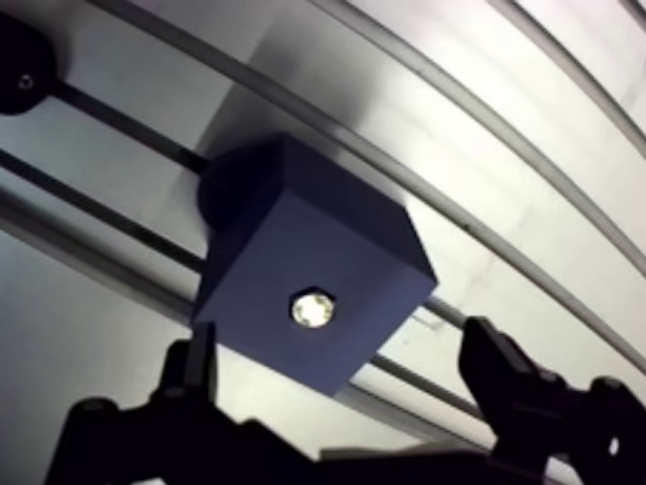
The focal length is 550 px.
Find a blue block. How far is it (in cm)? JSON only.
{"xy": [271, 236], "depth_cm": 20.3}
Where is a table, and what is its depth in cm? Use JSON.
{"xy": [585, 171], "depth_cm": 24.8}
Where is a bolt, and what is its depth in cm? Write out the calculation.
Pixel: (311, 307)
Opposite edges: (288, 308), (334, 308)
Apparent size = 334 − 288 = 46 px
Actual size ≈ 1.8 cm
Distance from the camera = focal length × actual size ÷ apparent size = 550 × 1.8 ÷ 46 = 21.5 cm
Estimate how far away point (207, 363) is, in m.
0.142
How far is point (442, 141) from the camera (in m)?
0.248
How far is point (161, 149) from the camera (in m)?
0.264
